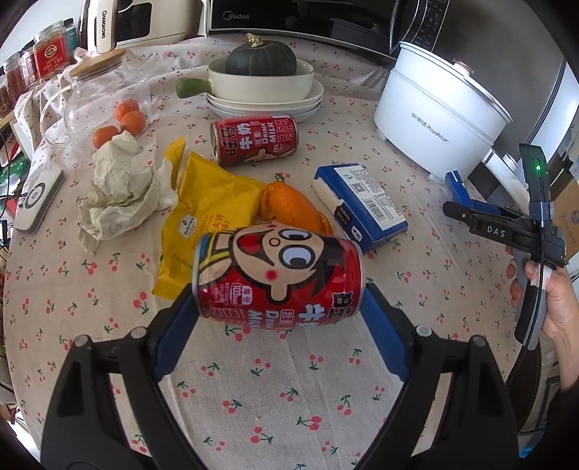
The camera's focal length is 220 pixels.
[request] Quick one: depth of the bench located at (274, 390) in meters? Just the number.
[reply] 0.120
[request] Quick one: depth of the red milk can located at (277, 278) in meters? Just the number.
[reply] 0.100
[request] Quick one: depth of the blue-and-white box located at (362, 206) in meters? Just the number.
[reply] 0.185
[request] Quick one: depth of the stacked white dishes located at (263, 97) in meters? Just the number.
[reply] 0.233
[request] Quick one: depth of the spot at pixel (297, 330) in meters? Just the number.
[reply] 0.147
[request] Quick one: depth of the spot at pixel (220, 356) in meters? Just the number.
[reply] 0.129
